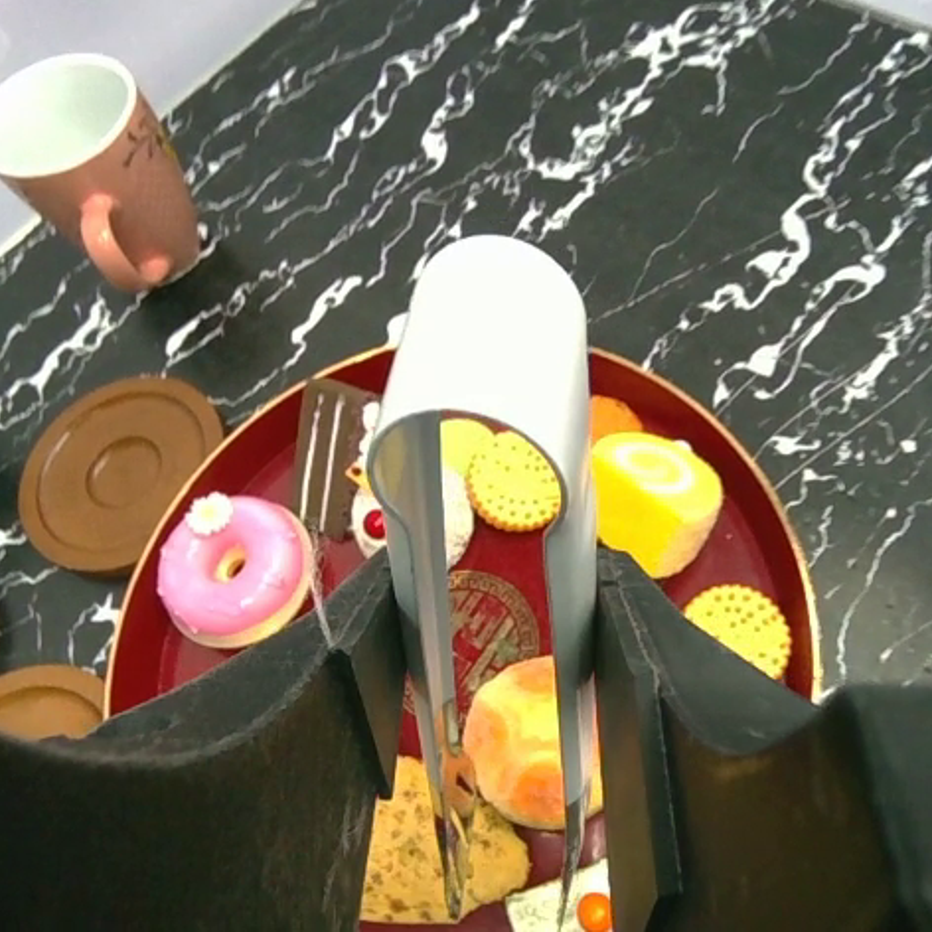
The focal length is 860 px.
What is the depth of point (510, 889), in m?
0.32
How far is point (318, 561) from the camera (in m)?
0.40
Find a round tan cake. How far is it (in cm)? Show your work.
Position in the image: (512, 745)
Edges: (507, 668), (518, 824)
Span in pixels = sqrt((518 - 507)**2 + (824 - 668)**2) = 156 px
Actual span ~ 5.8 cm
Distance from the camera = focal length * actual span / span in pixels = 860 * 5.8 / 156 = 32.0 cm
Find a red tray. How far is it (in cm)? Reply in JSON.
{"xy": [751, 555], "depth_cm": 37.8}
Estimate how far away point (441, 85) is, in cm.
54.3
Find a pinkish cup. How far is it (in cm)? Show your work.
Position in the image: (111, 202)
Edges: (51, 222), (153, 114)
Span in pixels = sqrt((153 - 51)**2 + (222 - 114)**2) = 149 px
Actual span ~ 7.4 cm
Distance from the camera = focal length * actual span / span in pixels = 860 * 7.4 / 149 = 42.7 cm
